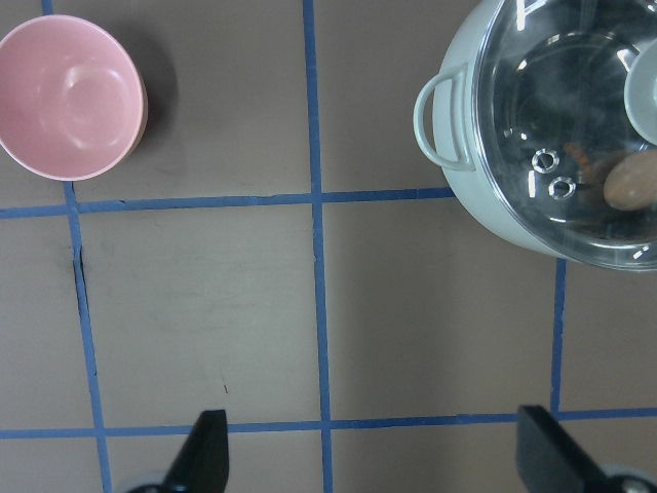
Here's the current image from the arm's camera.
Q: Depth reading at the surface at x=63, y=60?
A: 0.422 metres
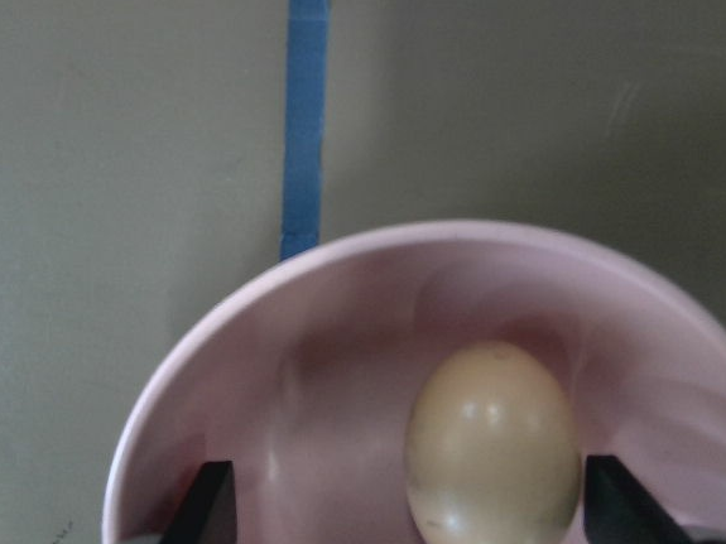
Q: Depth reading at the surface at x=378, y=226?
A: 0.154 metres
